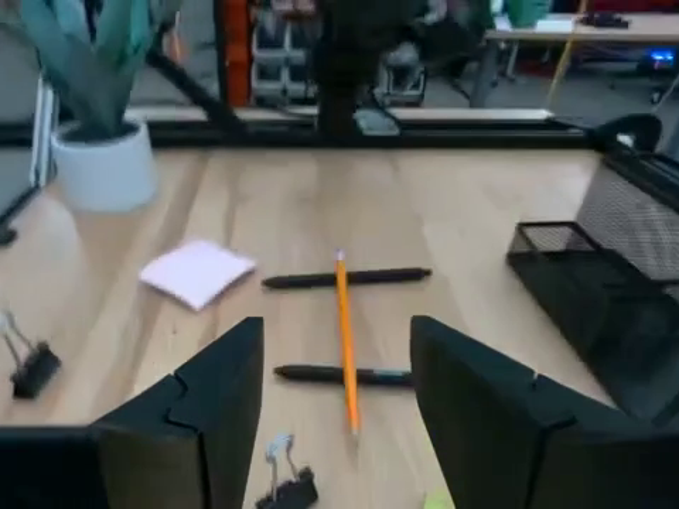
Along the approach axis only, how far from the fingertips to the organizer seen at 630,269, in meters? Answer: 0.220
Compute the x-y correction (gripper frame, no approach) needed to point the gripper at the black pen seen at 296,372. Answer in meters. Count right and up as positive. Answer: -0.007, -0.120
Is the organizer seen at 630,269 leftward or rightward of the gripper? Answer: right
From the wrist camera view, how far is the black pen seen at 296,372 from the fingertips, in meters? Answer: 0.198
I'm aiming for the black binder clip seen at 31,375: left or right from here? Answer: left
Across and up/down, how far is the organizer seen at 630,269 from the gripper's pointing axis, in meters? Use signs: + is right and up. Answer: 0.243, -0.072
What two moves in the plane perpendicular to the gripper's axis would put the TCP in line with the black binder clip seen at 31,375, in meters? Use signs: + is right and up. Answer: -0.176, -0.117
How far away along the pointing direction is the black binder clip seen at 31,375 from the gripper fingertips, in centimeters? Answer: 15.0
